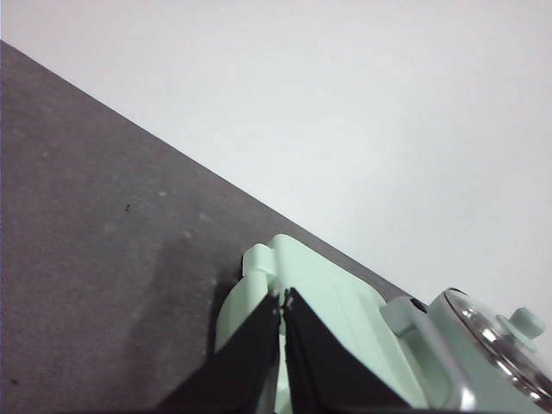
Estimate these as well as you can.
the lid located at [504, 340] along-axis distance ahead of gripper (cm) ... 23.1
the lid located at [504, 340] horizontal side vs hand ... right
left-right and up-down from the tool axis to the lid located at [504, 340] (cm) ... right by 23.1; down by 20.3
